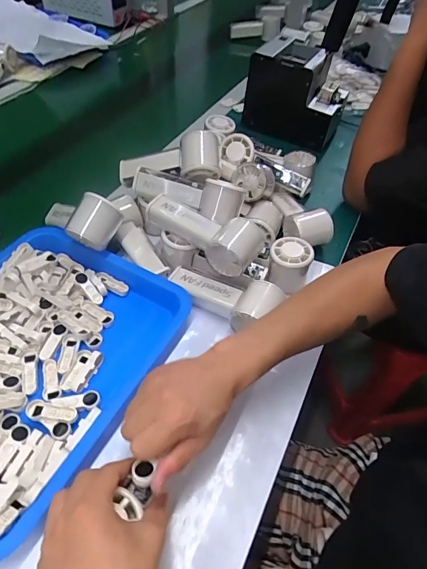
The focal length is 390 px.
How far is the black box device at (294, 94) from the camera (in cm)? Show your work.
Endpoints: (248, 73), (344, 106)
True size ≈ 20.5 cm
Size in the image = sqrt((344 - 248)^2 + (106 - 73)^2) = 102 px
Distance = focal length * true size / size in the image = 390 * 20.5 / 102 = 78.4 cm
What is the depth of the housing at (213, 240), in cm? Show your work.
Endpoints: (157, 196), (249, 264)
True size ≈ 14.8 cm
Size in the image = sqrt((249 - 157)^2 + (264 - 196)^2) = 114 px
Distance = focal length * true size / size in the image = 390 * 14.8 / 114 = 50.6 cm
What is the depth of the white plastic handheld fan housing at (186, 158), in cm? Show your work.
Endpoints: (119, 163), (220, 156)
True size ≈ 14.5 cm
Size in the image = sqrt((220 - 119)^2 + (163 - 156)^2) = 101 px
Distance = focal length * true size / size in the image = 390 * 14.5 / 101 = 56.0 cm
